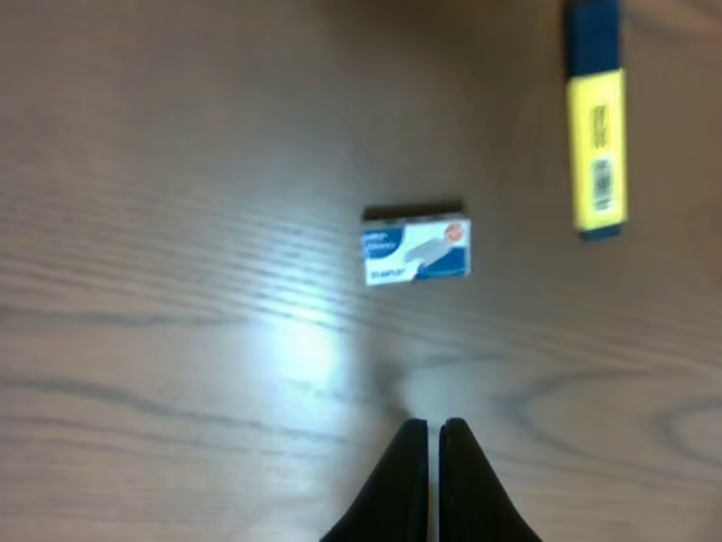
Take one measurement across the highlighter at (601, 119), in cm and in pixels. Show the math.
Actual size ≈ 2.6 cm
Opposite edges: (568, 121), (624, 118)
Apparent size = √((624 − 568)² + (121 − 118)²) = 56 px
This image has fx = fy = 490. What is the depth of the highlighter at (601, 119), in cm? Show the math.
Distance = focal length × actual size / apparent size = 490 × 2.6 / 56 = 22.8 cm
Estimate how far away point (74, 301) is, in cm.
24.1
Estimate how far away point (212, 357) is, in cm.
26.3
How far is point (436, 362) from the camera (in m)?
0.285
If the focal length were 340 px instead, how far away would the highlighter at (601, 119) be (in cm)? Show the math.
Distance = focal length × actual size / apparent size = 340 × 2.6 / 56 = 15.8 cm
